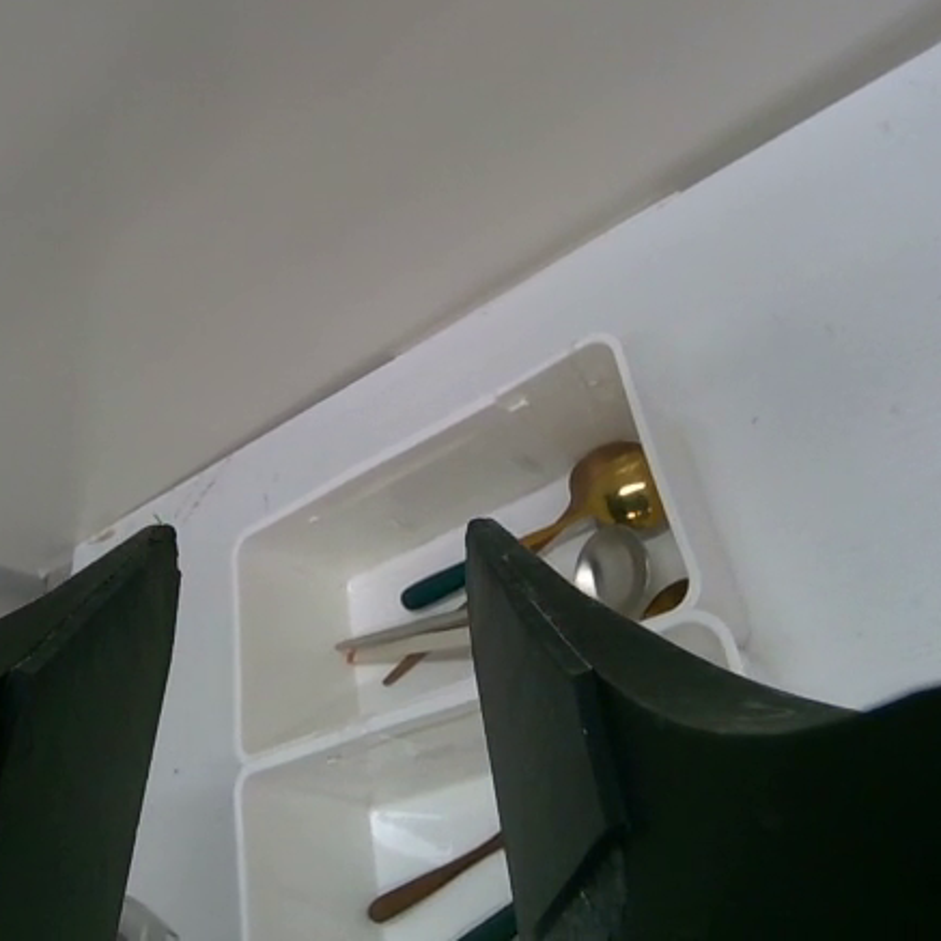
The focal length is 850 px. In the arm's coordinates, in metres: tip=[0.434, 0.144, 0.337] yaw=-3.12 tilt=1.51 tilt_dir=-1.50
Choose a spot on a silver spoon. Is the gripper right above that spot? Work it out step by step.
Silver spoon: at (612, 565)
Going straight down, the gripper lands at: (872, 804)
Error right in the picture ≈ -0.072 m
Error up in the picture ≈ 0.119 m
Picture right, in the arm's axes = (cos(yaw), sin(yaw)) = (cos(-3.12), sin(-3.12)) = (-1.000, -0.022)
Picture up, in the arm's axes = (-sin(yaw), cos(yaw)) = (0.022, -1.000)
Move = error right × picture right + error up × picture up = -0.072 × (-1.000, -0.022) + 0.119 × (0.022, -1.000) = (0.075, -0.117) m
Goal = tip + move = (0.434, 0.144) + (0.075, -0.117) = (0.509, 0.027) m
Length of the move = √(0.075² + (-0.117)²) = 0.139 m
Lined up (within 0.02 m)? 0.139 ≥ 0.02, so no
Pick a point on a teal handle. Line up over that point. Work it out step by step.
Teal handle: at (448, 580)
Going straight down, the gripper lands at: (872, 804)
Error right in the picture ≈ -0.178 m
Error up in the picture ≈ 0.149 m
Picture right, in the arm's axes = (cos(yaw), sin(yaw)) = (cos(-3.12), sin(-3.12)) = (-1.000, -0.022)
Picture up, in the arm's axes = (-sin(yaw), cos(yaw)) = (0.022, -1.000)
Move = error right × picture right + error up × picture up = -0.178 × (-1.000, -0.022) + 0.149 × (0.022, -1.000) = (0.181, -0.145) m
Goal = tip + move = (0.434, 0.144) + (0.181, -0.145) = (0.615, -0.001) m
Length of the move = √(0.181² + (-0.145)²) = 0.232 m
Lined up to begin with (within 0.02 m)? 0.232 ≥ 0.02, so no
